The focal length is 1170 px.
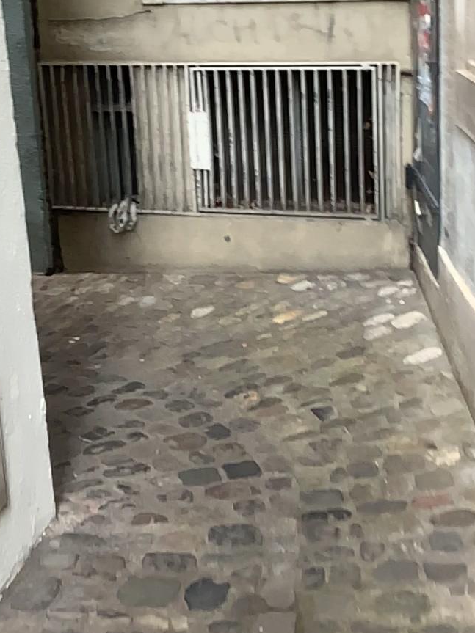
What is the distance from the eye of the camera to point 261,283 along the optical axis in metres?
4.49

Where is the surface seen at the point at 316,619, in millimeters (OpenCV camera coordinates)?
(163, 618, 2444)

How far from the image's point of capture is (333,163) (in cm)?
452

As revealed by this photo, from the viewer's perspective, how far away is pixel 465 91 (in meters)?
3.13

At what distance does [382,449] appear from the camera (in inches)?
123

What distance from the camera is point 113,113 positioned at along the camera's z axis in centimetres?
478

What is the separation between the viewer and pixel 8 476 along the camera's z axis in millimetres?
2618

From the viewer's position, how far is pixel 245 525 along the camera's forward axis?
281cm

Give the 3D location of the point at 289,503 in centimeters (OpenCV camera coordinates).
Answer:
(13, 46, 290)

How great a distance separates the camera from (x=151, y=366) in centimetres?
384

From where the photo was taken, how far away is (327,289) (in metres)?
4.35
